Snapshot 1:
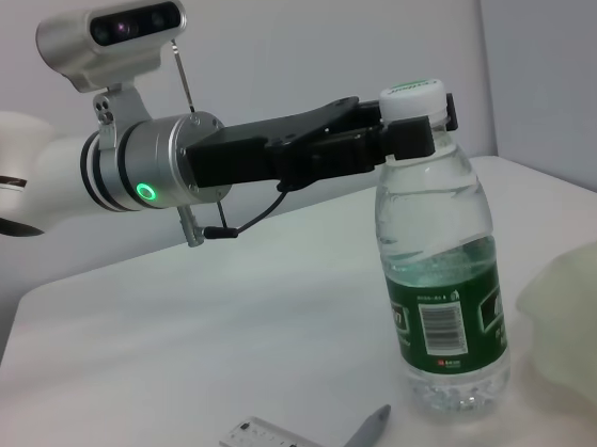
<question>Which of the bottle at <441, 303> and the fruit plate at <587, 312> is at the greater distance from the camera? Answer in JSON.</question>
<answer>{"value": "fruit plate"}</answer>
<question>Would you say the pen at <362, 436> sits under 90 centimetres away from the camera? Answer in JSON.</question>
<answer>{"value": true}</answer>
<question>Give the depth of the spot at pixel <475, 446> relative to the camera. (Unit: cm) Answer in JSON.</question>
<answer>{"value_cm": 37.1}</answer>
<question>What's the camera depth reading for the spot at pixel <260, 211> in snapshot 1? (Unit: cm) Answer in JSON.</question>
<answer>{"value_cm": 81.3}</answer>
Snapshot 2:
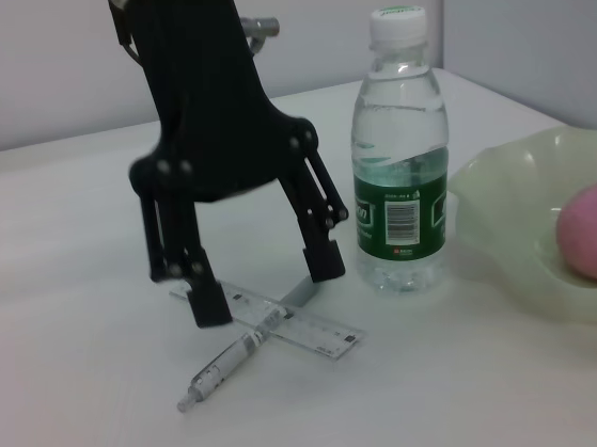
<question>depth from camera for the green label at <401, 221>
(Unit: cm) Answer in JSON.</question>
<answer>{"value_cm": 39.9}</answer>
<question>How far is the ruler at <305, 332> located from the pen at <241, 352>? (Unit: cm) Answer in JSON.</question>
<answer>{"value_cm": 4.5}</answer>
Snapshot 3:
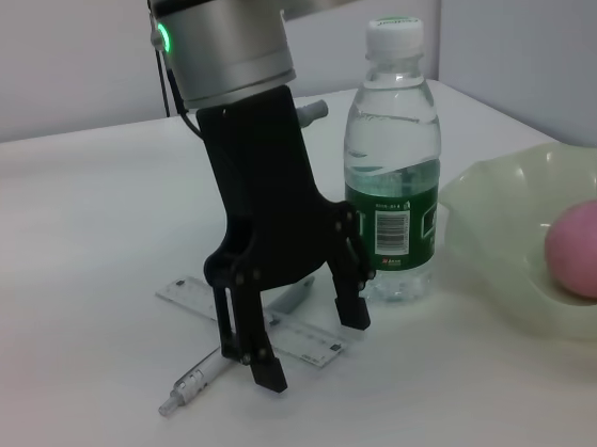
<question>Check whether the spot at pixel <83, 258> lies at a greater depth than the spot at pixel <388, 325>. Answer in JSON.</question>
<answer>{"value": true}</answer>
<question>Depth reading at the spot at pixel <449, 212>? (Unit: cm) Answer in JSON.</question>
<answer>{"value_cm": 42.8}</answer>
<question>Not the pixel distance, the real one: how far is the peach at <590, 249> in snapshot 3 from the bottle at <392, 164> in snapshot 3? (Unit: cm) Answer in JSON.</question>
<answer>{"value_cm": 13.1}</answer>
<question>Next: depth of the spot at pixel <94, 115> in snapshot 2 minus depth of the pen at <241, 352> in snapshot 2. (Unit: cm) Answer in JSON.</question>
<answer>{"value_cm": 40.0}</answer>
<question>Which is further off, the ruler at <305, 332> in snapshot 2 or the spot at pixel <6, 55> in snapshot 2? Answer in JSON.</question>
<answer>{"value": "spot at pixel <6, 55> in snapshot 2"}</answer>
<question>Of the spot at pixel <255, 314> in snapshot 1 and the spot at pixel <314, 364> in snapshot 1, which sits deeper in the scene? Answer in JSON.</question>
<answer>{"value": "spot at pixel <255, 314> in snapshot 1"}</answer>
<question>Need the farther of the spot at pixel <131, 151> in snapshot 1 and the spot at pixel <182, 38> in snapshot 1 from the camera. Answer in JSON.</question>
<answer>{"value": "spot at pixel <182, 38> in snapshot 1"}</answer>
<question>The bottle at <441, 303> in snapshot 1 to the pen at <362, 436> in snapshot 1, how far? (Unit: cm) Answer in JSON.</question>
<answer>{"value_cm": 10.0}</answer>
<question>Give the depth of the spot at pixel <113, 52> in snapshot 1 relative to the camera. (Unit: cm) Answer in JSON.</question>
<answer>{"value_cm": 37.0}</answer>
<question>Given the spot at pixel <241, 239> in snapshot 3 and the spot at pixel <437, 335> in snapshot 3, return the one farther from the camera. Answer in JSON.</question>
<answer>{"value": "spot at pixel <437, 335> in snapshot 3"}</answer>
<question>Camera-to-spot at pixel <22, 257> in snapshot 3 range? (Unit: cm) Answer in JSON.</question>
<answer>{"value_cm": 51.1}</answer>
